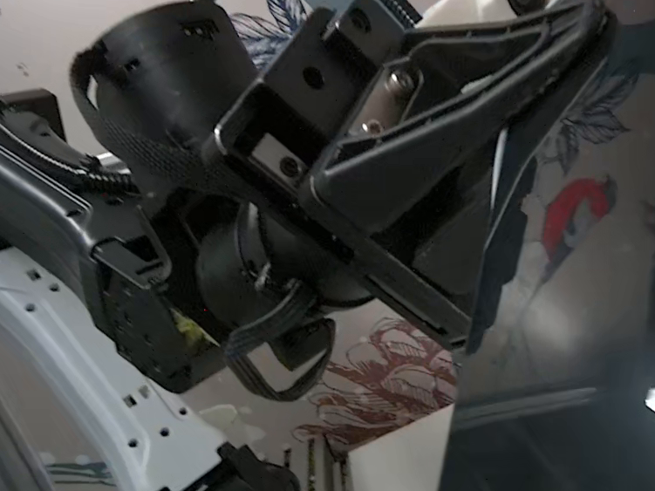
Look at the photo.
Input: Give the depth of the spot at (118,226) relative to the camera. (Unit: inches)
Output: Roughly 13.2 inches
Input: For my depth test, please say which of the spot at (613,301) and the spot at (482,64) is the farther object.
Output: The spot at (482,64)
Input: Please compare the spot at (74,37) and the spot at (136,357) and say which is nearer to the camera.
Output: The spot at (136,357)
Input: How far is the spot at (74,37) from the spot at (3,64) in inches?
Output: Roughly 2.7 inches
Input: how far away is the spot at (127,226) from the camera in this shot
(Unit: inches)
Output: Roughly 13.1 inches
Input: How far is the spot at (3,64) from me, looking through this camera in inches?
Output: Roughly 28.5 inches
